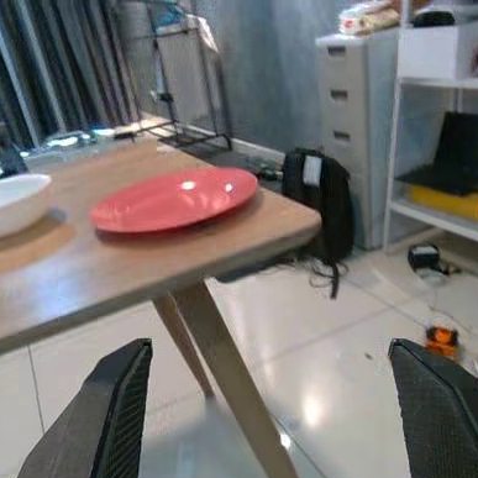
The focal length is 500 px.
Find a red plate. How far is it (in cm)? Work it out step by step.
Pixel: (176, 200)
Opposite edges: (92, 220), (257, 181)
Size in the image = sqrt((257 - 92)^2 + (220 - 181)^2) = 170 px
True size: about 19.3 cm
Distance = focal length * true size / size in the image = 500 * 19.3 / 170 = 56.8 cm
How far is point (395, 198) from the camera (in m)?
1.679
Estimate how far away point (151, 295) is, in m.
0.452
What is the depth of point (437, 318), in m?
1.396
